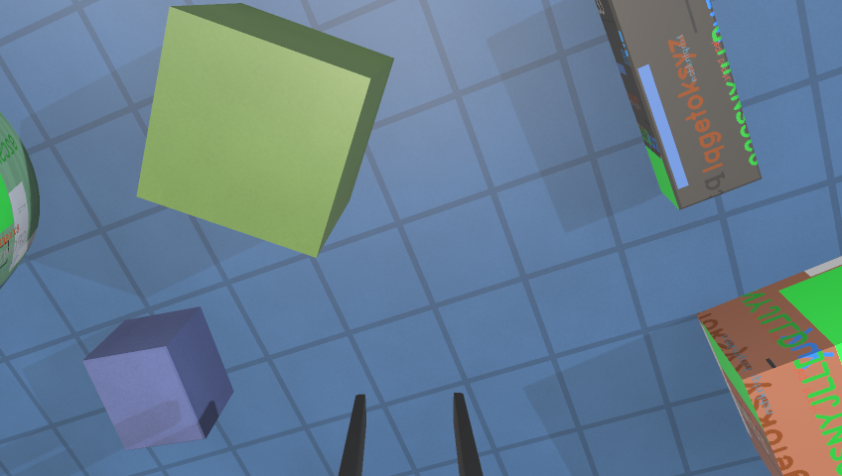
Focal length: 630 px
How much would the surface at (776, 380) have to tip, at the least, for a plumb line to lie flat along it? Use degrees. 90
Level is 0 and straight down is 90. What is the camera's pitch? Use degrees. 68
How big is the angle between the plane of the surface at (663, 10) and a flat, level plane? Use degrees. 0
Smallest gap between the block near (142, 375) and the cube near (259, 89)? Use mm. 58
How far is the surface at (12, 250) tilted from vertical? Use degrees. 12
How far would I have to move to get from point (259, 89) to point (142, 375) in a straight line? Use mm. 114
